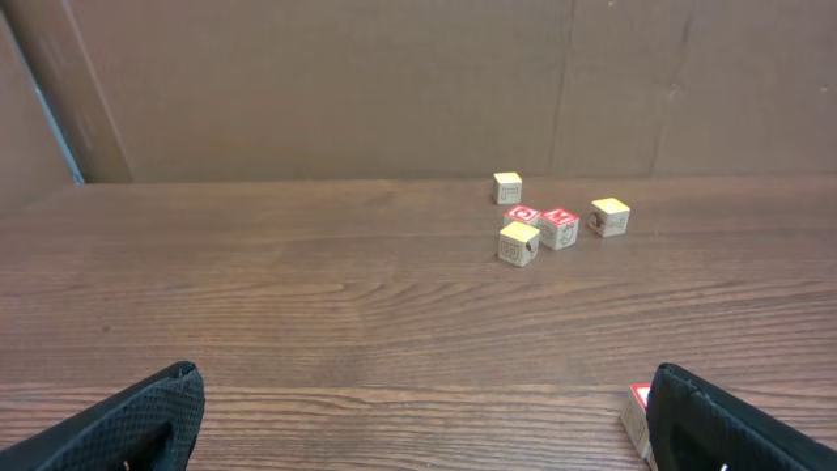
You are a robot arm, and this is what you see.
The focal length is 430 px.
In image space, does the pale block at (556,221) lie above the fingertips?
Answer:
yes
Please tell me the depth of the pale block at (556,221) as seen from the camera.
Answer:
0.435m
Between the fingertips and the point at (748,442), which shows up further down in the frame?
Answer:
the point at (748,442)
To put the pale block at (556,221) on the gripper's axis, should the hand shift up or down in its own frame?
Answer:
down
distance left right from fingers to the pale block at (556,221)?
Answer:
right: 0.139m
